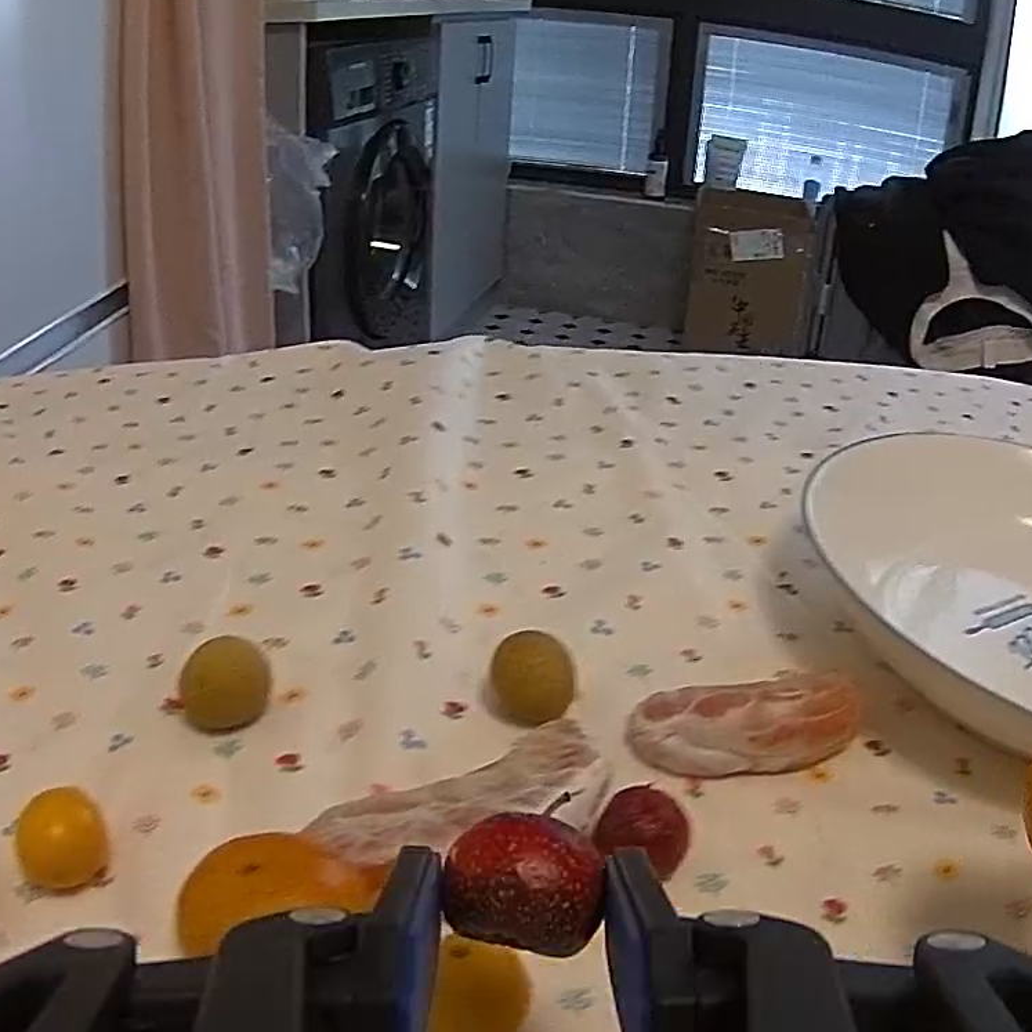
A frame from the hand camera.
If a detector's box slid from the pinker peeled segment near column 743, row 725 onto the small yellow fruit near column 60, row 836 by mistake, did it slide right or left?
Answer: left
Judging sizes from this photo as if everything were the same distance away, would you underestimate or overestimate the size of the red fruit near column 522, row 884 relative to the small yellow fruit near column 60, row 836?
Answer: overestimate
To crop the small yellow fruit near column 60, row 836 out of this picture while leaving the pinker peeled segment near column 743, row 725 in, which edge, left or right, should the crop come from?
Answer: left
